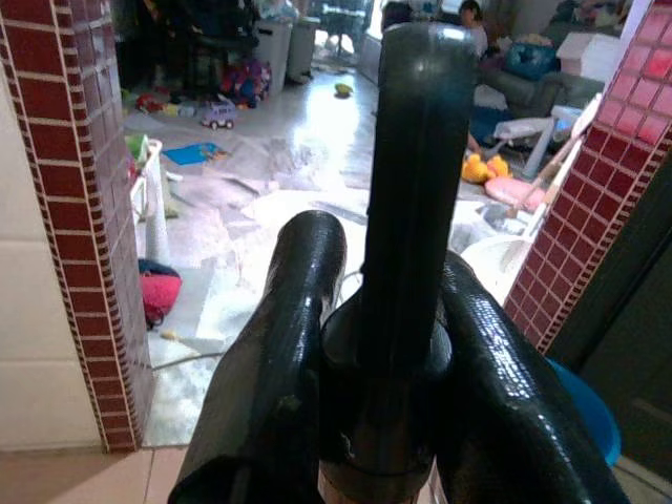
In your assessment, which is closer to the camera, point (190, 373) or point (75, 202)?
point (75, 202)

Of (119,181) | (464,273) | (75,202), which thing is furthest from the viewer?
(119,181)

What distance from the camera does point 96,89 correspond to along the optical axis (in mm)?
533

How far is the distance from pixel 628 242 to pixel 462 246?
3.107ft

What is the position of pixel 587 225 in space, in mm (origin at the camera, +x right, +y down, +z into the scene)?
(494, -47, 850)

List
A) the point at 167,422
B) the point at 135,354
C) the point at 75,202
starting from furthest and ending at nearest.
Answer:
1. the point at 167,422
2. the point at 135,354
3. the point at 75,202

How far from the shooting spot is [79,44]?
0.471 m

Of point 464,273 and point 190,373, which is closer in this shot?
point 464,273

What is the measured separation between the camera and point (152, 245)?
1285mm

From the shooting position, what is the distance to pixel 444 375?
62mm

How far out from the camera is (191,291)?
128.6cm

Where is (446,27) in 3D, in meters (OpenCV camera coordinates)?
(0.015, -0.031, 0.059)

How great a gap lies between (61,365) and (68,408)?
0.392 feet

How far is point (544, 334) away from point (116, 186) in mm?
891

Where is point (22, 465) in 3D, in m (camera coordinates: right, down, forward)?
(-0.595, 0.409, 0.811)

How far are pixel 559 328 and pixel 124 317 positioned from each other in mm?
860

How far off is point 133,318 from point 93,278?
17.8 centimetres

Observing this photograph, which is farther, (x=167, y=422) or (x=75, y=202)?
(x=167, y=422)

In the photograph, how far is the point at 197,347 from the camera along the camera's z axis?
1113mm

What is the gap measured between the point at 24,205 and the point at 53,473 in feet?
1.850

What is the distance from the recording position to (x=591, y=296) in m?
0.872

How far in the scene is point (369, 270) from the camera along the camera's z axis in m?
0.059

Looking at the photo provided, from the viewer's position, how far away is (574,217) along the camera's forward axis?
2.894 ft
